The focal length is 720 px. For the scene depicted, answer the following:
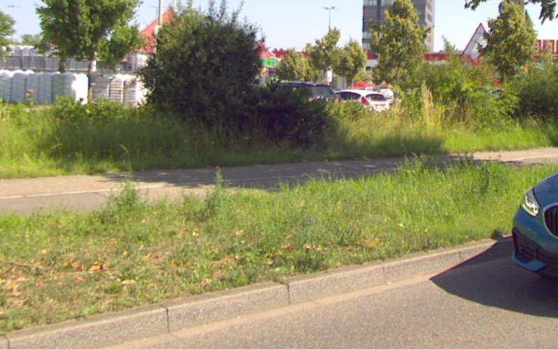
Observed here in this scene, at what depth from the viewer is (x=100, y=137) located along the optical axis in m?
14.3

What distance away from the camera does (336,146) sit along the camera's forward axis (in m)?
17.2

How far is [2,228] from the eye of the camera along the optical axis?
7.65m

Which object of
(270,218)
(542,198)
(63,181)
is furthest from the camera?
(63,181)

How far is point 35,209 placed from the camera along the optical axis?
843cm

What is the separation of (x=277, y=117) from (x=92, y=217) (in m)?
9.17

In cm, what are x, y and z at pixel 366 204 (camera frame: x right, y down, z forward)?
(92, 30, 747)

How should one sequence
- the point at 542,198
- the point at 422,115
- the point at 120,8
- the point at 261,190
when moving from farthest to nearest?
the point at 120,8 > the point at 422,115 > the point at 261,190 > the point at 542,198

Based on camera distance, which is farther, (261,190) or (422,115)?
(422,115)

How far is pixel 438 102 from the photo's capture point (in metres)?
20.7

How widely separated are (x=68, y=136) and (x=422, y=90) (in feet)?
35.3

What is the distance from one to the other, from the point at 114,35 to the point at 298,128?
22248 mm

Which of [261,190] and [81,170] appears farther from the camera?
[81,170]

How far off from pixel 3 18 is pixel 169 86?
4854 centimetres

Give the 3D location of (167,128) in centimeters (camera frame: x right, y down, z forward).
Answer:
(-235, -94, 1520)

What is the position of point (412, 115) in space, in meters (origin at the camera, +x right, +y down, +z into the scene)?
(3.96, -1.69, 20.93)

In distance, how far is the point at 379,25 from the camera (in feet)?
101

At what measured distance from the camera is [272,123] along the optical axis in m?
17.1

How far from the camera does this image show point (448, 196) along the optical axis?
8.02 m

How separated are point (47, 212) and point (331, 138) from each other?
1003 centimetres

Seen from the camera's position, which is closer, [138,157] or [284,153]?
[138,157]

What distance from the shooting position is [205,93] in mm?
15929

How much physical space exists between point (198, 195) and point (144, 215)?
119 cm
